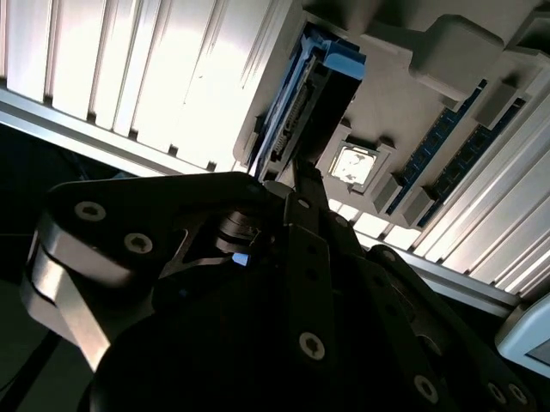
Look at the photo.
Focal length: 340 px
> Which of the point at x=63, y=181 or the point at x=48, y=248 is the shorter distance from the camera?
The point at x=48, y=248.
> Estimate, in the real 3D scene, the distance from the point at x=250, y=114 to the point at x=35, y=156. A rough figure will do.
Roughly 127 centimeters.
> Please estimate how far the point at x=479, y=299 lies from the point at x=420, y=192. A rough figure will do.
Roughly 19 centimeters.
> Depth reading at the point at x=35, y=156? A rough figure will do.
Roughly 124 centimeters.
